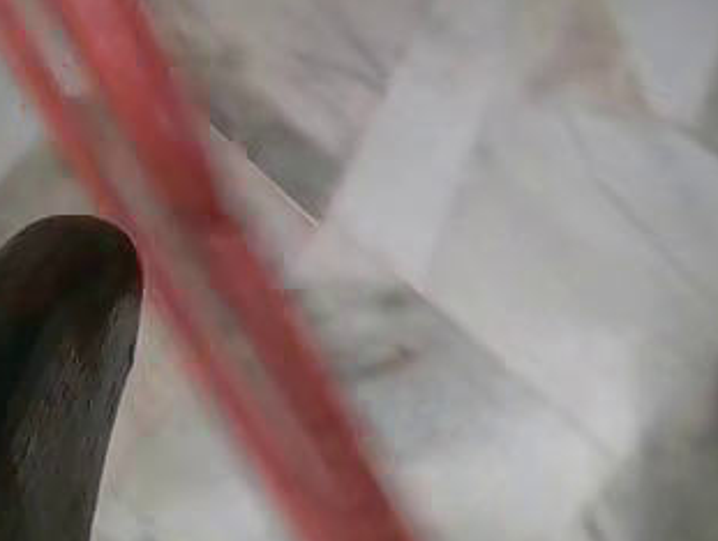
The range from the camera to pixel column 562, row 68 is 36.7 in.
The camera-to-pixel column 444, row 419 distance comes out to 32.1 in.
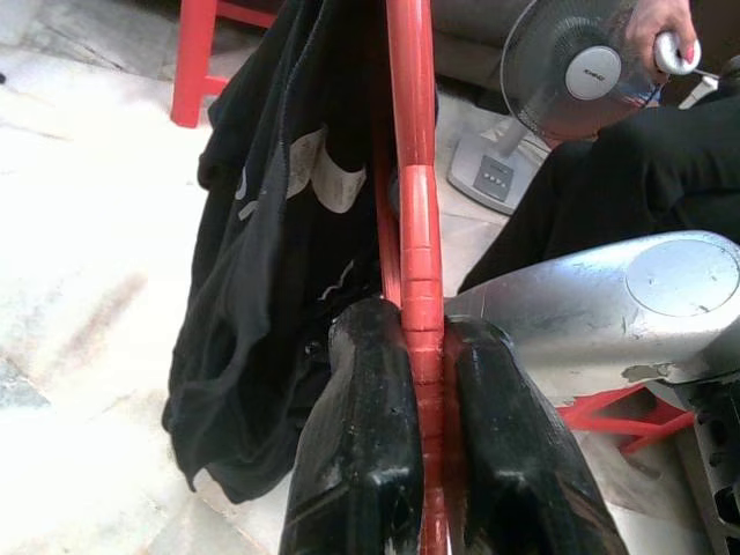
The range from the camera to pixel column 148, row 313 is 32.3 in.
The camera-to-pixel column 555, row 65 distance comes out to 37.0 in.
